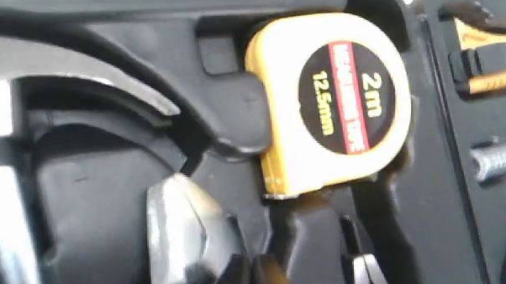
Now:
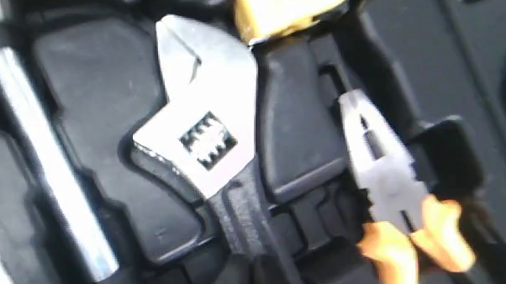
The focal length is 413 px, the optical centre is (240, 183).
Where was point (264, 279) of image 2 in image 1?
on the gripper
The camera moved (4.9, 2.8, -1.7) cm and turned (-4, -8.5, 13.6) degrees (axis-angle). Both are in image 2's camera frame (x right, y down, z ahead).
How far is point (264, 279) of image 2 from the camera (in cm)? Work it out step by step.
In image 1: it moves with the camera, so can't triangulate
Depth by eye ≈ 9.8 cm
